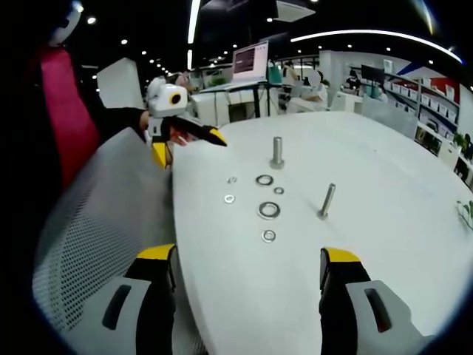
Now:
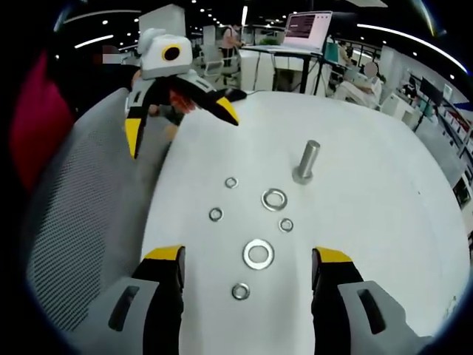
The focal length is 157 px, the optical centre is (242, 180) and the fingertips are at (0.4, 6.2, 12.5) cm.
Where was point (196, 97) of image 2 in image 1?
[194, 131]
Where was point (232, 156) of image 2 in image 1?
[226, 166]
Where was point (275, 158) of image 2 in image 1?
[255, 160]
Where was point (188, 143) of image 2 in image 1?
[187, 168]
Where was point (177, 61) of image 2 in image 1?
[179, 104]
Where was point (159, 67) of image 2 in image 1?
[167, 109]
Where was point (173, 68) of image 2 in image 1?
[176, 110]
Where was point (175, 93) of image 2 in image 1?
[174, 130]
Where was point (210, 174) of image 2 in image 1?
[213, 180]
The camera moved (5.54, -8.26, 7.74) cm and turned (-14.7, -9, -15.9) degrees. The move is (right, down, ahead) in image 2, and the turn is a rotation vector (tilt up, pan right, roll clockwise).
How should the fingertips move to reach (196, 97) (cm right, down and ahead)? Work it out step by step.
In image 1: (194, 131)
Lens distortion: noticeable, but triangulation still works here
Without the rotation = (194, 131) rotated by (14.7, 9, 15.9) degrees = (238, 75)
Shift in x = 238 − 196 = 42 px
Pixels from centre = 238 − 242 = -4 px
Depth = (focal length × move right − pixels from centre × move ahead) / shift = (157 × 5.54 − (-4) × 7.74) / 42 = (869.78 − (-30.96)) / 42 = 900.74 / 42 = 21.4 cm
Right of the camera ≈ -7.1 cm
Down from the camera ≈ -12.9 cm
Offset = (right, down, depth) − fingertips = (-7.1, -12.9, 21.4) − (0.4, 6.2, 12.5) = (-7.5, -19.1, 8.9) cm
Would the fingertips close on that exact spot? no
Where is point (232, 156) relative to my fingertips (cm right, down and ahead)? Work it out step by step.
In image 1: (226, 166)
Lens distortion: small
Without the rotation = (226, 166) rotated by (14.7, 9, 15.9) degrees = (261, 123)
Shift in y = 123 − 156 = -33 px
Pixels from centre = 123 − 180 = -57 px
Depth = (focal length × move down − pixels from centre × move ahead) / shift = (157 × (-8.26) − (-57) × 7.74) / (-33) = (-1296.82 − (-441.18)) / (-33) = -855.64 / (-33) = 25.9 cm
Right of the camera = (x − centre x) × depth / focal length = (232 − 242) × 25.9 / 157 = -1.6 cm
Down from the camera = (y − centre y) × depth / focal length = (156 − 180) × 25.9 / 157 = -4.0 cm
Offset = (right, down, depth) − fingertips = (-1.6, -4.0, 25.9) − (0.4, 6.2, 12.5) = (-2.0, -10.2, 13.4) cm
Would the fingertips close on that exact spot? no
